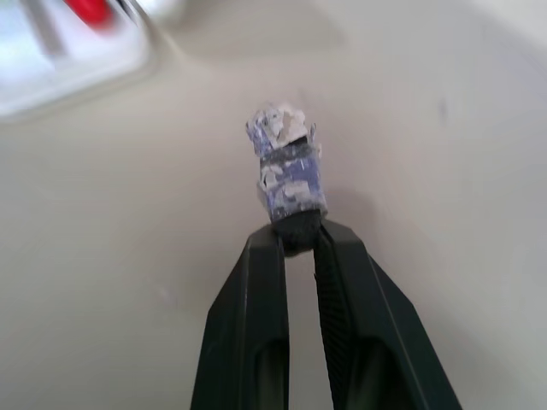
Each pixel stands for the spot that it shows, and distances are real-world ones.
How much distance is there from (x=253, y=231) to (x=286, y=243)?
16mm

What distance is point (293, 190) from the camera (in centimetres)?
9.0

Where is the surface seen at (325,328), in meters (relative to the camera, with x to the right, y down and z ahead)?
(0.013, 0.030, 0.080)

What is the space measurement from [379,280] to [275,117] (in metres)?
0.05

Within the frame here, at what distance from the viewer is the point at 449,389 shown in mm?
56

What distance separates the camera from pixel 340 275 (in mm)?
69

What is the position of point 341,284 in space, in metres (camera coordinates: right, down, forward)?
(0.014, 0.016, 0.067)

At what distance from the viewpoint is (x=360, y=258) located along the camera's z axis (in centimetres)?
7.3

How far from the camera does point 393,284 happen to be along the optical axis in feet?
0.23

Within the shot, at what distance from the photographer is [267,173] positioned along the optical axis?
0.311 feet

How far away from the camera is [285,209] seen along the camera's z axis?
89 millimetres

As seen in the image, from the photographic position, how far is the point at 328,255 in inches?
2.96

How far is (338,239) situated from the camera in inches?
3.07

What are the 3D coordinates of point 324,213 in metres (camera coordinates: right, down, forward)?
(0.015, 0.003, 0.094)
